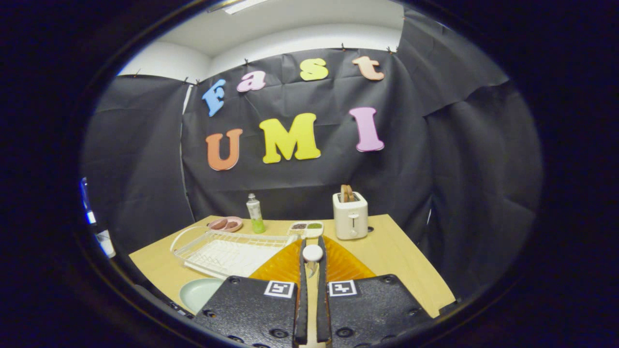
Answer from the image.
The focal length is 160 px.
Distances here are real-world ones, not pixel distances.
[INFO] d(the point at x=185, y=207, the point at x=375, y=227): 1336 mm
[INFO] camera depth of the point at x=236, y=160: 933 mm
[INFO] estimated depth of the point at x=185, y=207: 900 mm
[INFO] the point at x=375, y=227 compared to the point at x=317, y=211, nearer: the point at x=375, y=227
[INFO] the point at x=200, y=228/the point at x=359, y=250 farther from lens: the point at x=200, y=228
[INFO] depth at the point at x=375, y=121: 798 mm
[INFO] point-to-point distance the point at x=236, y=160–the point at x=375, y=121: 914 mm
